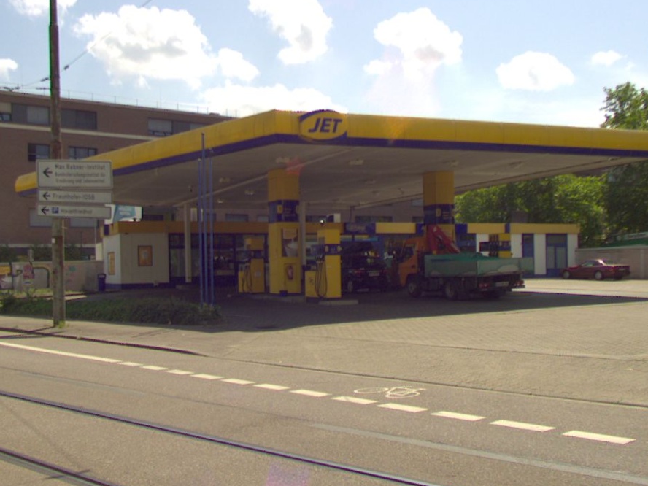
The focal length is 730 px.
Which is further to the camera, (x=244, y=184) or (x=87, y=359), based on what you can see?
(x=244, y=184)

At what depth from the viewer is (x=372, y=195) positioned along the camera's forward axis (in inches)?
1527

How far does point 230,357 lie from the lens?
13146 millimetres

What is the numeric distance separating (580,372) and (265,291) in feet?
65.0

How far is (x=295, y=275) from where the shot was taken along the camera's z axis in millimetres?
26388

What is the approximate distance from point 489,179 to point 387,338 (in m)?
20.4

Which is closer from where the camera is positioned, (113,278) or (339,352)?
(339,352)

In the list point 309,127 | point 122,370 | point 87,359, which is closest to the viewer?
point 122,370

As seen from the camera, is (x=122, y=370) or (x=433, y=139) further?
(x=433, y=139)

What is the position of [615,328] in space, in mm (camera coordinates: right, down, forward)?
(5969, 1738, 15593)

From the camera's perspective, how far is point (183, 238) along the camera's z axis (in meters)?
38.7

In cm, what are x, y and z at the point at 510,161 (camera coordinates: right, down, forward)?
(676, -287, 2758)

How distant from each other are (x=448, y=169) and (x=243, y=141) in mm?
11027

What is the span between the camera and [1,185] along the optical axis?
62823 millimetres

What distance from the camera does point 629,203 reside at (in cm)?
5809

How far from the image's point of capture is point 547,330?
15582 millimetres

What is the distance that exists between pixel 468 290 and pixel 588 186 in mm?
33362

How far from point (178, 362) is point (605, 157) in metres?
20.8

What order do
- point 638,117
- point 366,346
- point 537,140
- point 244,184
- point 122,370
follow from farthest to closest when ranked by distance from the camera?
point 638,117 → point 244,184 → point 537,140 → point 366,346 → point 122,370

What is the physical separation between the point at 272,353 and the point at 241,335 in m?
3.02

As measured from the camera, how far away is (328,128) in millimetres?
20075

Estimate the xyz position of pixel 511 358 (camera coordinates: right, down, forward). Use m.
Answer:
(2.93, 1.77, 11.72)

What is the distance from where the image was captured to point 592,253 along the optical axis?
164 ft
